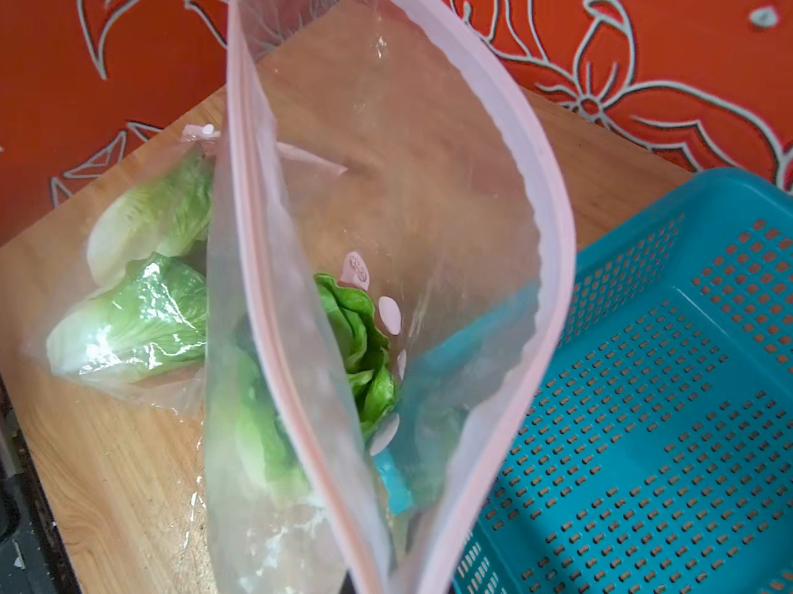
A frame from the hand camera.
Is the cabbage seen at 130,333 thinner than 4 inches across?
Yes
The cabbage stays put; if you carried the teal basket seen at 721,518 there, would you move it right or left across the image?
Left
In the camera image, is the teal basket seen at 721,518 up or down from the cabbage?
Down
